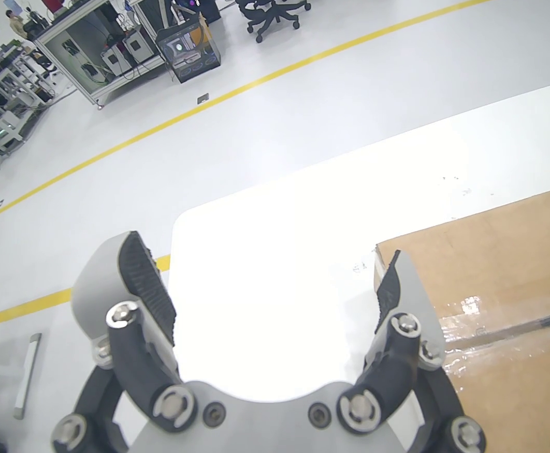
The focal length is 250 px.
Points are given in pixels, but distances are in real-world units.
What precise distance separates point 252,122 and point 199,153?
455mm

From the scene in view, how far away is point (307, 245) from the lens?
1.638ft

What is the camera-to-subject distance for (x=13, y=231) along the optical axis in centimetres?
216.9

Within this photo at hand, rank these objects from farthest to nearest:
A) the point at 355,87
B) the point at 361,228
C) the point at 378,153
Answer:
the point at 355,87, the point at 378,153, the point at 361,228

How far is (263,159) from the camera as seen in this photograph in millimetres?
1594

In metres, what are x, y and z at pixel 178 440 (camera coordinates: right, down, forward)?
(-0.022, 0.048, 0.050)

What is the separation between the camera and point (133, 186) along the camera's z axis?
188.5 cm

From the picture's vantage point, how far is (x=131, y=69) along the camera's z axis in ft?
8.93

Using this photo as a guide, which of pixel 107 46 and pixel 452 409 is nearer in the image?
pixel 452 409

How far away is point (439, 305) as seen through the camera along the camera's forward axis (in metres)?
0.24

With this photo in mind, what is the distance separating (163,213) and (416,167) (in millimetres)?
1510

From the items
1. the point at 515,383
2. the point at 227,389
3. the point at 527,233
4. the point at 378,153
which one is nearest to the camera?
the point at 515,383

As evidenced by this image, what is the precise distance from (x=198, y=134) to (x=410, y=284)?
83.91 inches

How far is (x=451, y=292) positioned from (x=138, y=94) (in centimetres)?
343.8

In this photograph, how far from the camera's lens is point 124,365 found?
67 mm

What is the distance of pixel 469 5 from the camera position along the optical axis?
183.4cm

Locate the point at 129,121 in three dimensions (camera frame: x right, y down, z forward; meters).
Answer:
(-1.489, -1.073, 2.495)

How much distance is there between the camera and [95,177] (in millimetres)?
2149

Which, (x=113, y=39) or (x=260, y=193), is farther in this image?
(x=113, y=39)

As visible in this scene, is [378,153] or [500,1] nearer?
[378,153]

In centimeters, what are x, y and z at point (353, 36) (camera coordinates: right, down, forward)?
(63.9, -154.8, 204.0)

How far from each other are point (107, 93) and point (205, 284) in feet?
12.14

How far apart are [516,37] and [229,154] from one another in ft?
6.69
